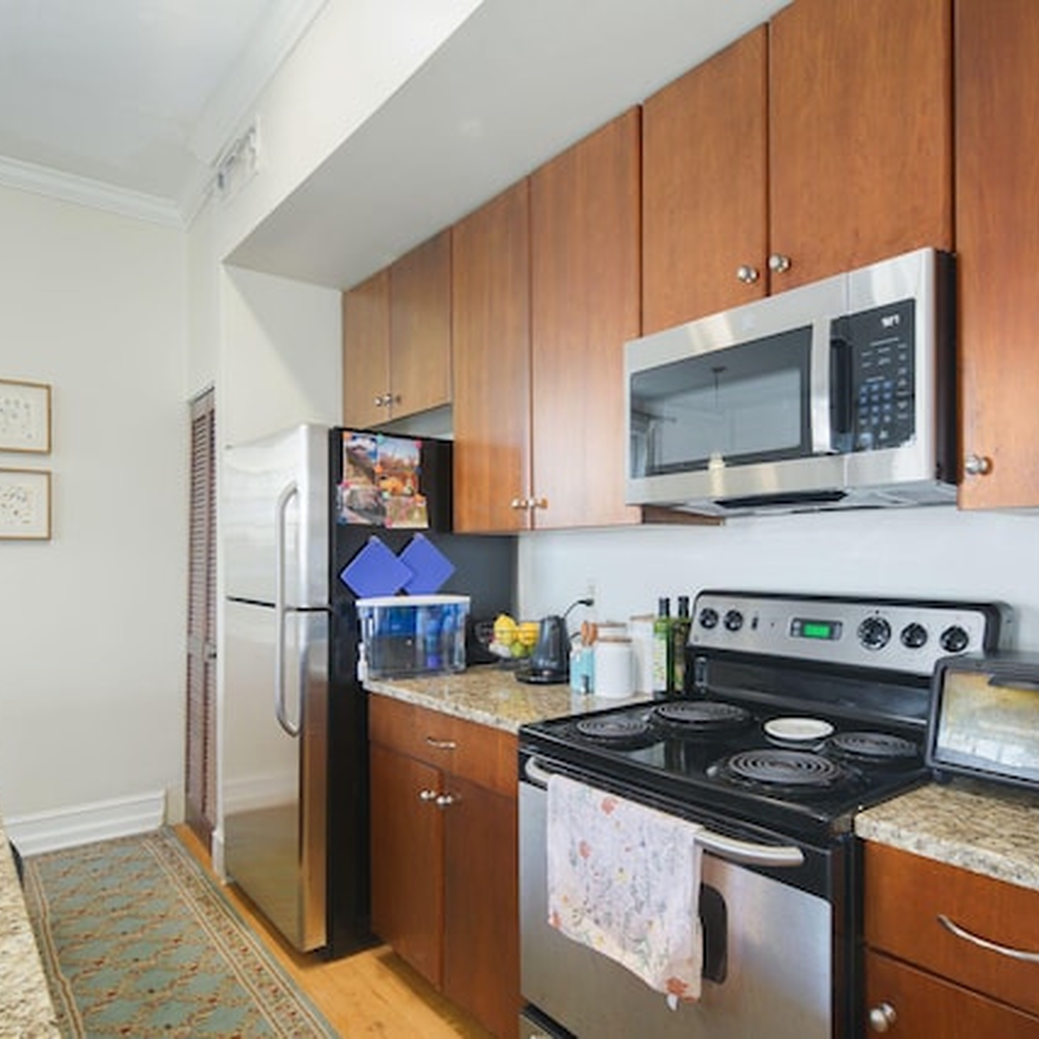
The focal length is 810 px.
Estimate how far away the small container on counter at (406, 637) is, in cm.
254.3
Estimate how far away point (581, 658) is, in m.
2.225
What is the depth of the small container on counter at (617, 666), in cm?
215.8
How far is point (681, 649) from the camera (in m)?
2.167
